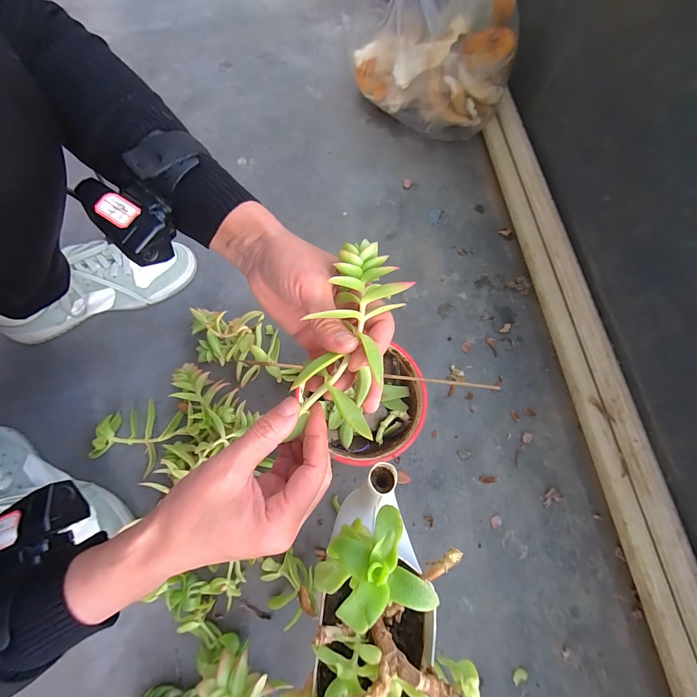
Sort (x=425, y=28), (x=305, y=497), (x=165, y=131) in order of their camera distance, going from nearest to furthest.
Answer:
(x=305, y=497)
(x=165, y=131)
(x=425, y=28)

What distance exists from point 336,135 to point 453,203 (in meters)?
0.24

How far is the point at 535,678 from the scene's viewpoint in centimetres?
33.1

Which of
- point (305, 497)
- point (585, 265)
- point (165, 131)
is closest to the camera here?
point (305, 497)

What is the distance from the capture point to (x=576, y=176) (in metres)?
0.44

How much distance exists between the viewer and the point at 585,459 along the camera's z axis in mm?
398

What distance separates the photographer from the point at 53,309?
1.215 ft

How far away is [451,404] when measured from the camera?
42.5 cm

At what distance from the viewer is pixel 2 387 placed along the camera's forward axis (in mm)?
421

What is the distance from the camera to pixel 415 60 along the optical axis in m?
0.50

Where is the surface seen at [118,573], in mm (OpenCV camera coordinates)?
(-125, 123, 174)

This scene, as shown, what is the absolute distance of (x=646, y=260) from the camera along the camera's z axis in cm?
35.8

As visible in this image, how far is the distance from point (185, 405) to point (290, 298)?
0.27 metres

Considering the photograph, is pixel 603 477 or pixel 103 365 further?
pixel 103 365

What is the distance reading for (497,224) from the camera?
51.3 cm

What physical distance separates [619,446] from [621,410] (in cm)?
4.2

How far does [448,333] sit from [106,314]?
0.48m

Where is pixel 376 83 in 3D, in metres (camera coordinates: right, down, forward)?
(0.049, -0.455, 0.551)

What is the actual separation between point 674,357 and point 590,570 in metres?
0.25

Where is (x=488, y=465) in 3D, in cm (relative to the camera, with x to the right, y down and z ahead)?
(17.5, 14.6, 39.9)

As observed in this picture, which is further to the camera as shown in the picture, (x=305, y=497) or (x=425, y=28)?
(x=425, y=28)

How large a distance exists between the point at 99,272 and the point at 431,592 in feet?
1.57
